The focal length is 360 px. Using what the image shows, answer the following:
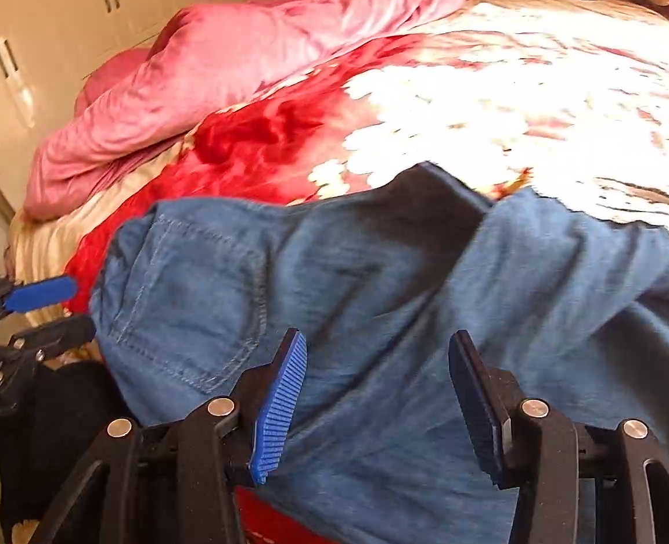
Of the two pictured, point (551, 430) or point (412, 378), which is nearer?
point (551, 430)

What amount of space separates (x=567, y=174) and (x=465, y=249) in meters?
0.148

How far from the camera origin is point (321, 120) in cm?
36.9

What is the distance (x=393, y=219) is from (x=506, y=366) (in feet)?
0.373

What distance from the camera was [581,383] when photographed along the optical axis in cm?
13.4

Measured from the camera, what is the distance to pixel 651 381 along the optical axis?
0.115 metres

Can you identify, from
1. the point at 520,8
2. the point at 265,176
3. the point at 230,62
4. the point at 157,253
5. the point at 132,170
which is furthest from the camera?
the point at 520,8

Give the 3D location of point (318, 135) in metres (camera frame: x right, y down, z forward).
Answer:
(-0.019, -0.142, 0.356)

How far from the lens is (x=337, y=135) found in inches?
13.84

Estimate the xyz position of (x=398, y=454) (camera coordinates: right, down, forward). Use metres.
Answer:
(0.027, 0.085, 0.149)

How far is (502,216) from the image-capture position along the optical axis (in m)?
0.173

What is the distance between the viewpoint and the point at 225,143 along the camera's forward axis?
433 millimetres

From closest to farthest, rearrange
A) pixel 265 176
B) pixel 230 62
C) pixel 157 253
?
pixel 157 253, pixel 265 176, pixel 230 62

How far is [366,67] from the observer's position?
1.558 ft

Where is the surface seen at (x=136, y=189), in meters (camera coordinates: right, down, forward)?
(-0.317, -0.122, 0.491)

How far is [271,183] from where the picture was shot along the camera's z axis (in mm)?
333

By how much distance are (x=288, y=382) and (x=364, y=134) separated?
0.297 meters

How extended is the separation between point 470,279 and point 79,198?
0.663 m

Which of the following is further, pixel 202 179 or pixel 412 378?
pixel 202 179

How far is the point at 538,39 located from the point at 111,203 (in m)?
0.794

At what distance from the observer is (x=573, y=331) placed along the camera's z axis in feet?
0.444

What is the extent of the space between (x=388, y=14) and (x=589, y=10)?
764 millimetres

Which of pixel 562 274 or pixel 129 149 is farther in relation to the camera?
pixel 129 149
